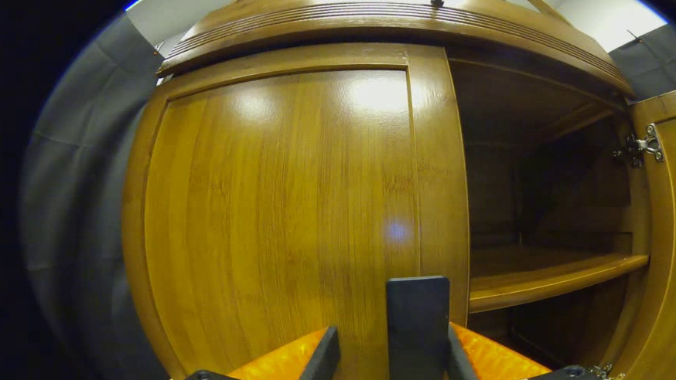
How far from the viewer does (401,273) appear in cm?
14.4

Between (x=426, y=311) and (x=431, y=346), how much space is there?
0.024 meters

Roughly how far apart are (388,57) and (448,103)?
2.51 inches

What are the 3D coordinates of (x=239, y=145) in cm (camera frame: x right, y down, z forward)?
(-7.3, -3.8, 16.9)

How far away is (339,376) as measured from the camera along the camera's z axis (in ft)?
0.433

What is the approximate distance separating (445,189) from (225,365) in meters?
0.241

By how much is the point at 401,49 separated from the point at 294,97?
96 millimetres

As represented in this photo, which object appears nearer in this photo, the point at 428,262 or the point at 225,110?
the point at 428,262

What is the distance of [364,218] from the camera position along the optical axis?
0.501ft

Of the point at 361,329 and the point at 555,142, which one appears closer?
the point at 361,329

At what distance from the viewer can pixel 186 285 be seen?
15.8 cm

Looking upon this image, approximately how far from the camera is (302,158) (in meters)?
0.163

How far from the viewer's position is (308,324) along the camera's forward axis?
0.475 feet

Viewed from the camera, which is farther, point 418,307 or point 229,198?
point 229,198

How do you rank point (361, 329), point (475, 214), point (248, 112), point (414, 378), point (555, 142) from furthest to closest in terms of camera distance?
1. point (475, 214)
2. point (555, 142)
3. point (248, 112)
4. point (361, 329)
5. point (414, 378)

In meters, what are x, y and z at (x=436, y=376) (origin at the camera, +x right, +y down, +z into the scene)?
(0.050, 0.118, 0.092)

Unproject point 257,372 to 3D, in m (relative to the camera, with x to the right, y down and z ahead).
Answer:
(-0.041, 0.086, 0.075)

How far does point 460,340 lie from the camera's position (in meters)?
0.093

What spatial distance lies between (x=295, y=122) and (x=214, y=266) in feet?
0.424

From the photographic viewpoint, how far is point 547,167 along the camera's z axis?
0.344 metres

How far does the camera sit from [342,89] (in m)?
0.167

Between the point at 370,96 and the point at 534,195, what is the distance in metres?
0.447

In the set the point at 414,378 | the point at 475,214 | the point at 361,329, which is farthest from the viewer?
the point at 475,214
